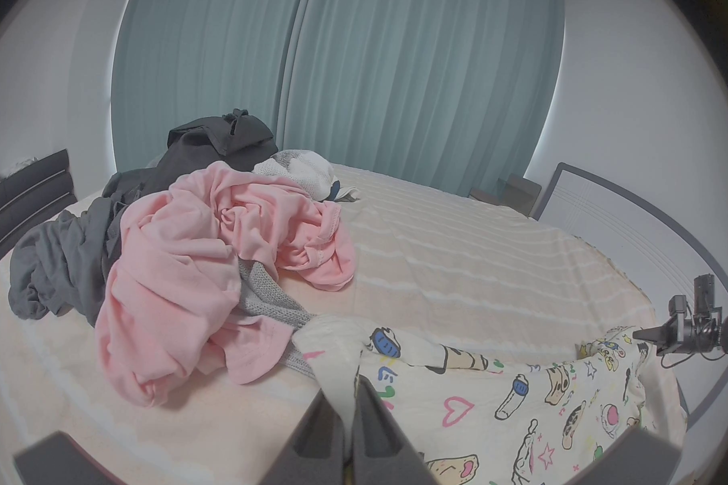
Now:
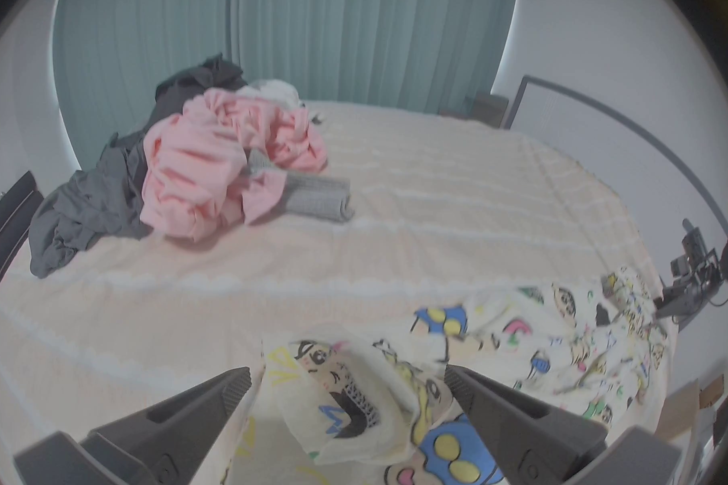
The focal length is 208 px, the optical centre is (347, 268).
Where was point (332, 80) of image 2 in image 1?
[371, 148]
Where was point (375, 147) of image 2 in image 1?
[411, 251]
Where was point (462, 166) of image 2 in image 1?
[504, 282]
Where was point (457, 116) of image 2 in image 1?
[488, 198]
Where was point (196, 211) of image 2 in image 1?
[154, 384]
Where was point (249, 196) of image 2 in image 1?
[236, 352]
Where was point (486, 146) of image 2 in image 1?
[522, 243]
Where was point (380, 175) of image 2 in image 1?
[416, 306]
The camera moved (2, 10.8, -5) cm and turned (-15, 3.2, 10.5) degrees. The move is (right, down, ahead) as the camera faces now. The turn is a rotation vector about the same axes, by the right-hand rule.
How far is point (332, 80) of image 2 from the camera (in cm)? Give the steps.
In image 1: (371, 148)
Lens distortion: too large to triangulate
Depth ~ 99.2 cm
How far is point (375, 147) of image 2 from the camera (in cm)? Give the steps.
In image 1: (411, 251)
Lens distortion: too large to triangulate
Depth ~ 38.7 cm
